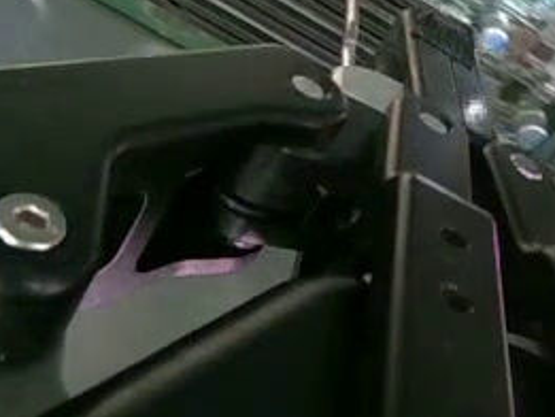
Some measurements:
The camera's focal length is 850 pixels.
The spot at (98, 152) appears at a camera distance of 0.088 m.
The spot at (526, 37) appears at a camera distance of 0.205 m.
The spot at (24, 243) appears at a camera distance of 0.075 m.
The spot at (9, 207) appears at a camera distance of 0.077 m.
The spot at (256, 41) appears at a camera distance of 0.215 m.
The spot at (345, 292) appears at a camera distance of 0.092 m.
